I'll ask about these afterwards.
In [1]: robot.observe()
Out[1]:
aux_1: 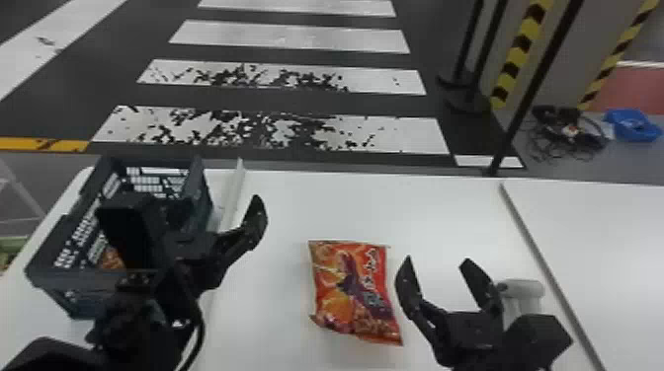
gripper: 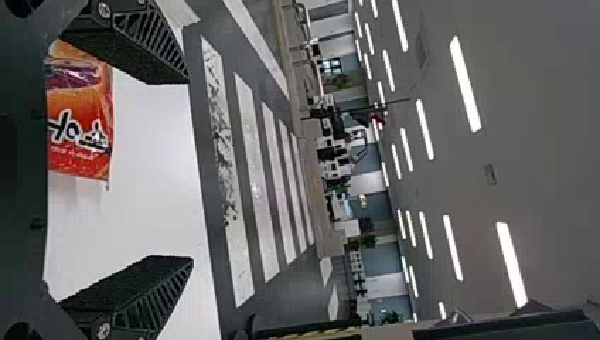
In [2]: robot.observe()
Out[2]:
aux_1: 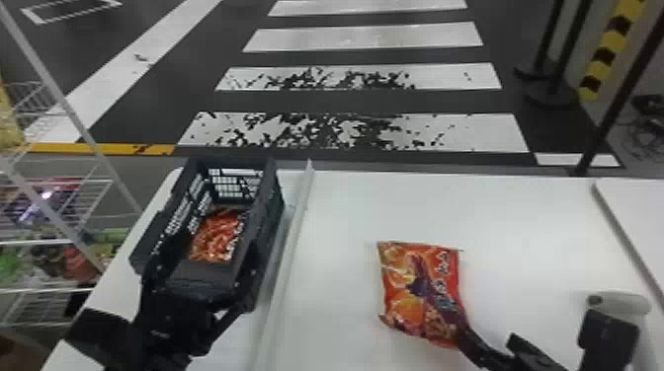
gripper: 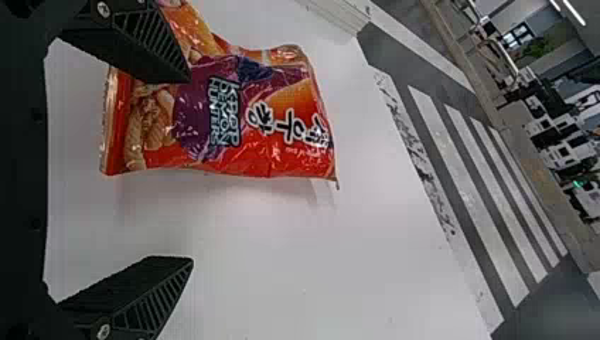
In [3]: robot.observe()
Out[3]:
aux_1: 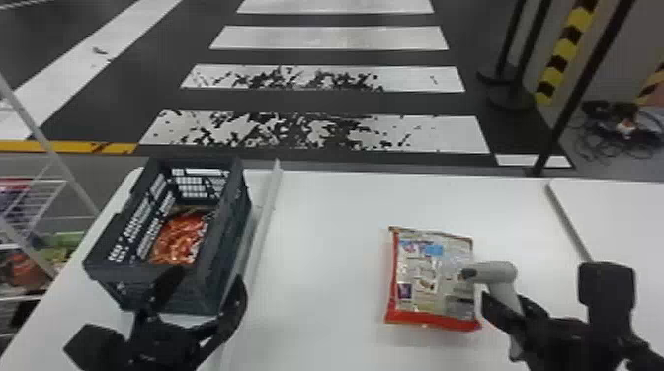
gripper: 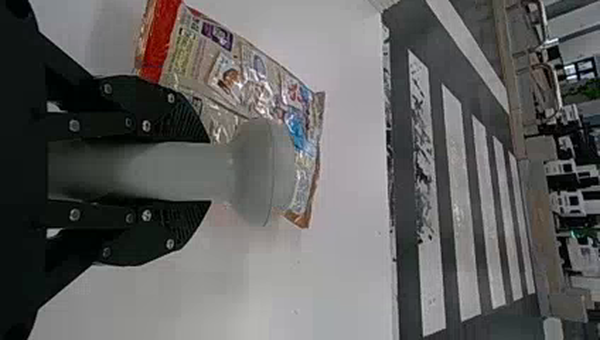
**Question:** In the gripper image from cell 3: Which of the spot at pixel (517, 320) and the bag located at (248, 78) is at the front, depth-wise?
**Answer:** The bag located at (248, 78).

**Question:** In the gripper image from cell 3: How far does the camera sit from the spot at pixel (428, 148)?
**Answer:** 2.62m.

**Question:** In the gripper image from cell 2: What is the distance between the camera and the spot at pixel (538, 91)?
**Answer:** 7.51m.

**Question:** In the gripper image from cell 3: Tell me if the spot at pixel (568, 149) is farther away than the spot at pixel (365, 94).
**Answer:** Yes.

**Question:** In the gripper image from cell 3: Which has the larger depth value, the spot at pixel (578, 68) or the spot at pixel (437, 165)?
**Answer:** The spot at pixel (578, 68).

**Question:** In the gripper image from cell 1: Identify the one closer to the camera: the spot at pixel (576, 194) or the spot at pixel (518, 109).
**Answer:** The spot at pixel (576, 194).

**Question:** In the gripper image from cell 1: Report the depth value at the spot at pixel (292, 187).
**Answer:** 5.19m.

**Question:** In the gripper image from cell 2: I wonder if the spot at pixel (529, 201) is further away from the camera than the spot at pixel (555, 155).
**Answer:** No.

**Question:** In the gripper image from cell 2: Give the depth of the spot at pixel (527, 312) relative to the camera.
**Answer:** 2.58m.

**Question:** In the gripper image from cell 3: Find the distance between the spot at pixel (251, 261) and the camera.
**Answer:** 0.32m.

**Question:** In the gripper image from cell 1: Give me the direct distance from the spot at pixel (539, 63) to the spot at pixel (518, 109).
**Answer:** 0.53m.

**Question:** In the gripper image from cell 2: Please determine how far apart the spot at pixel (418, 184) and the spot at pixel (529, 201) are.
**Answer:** 5.25m.

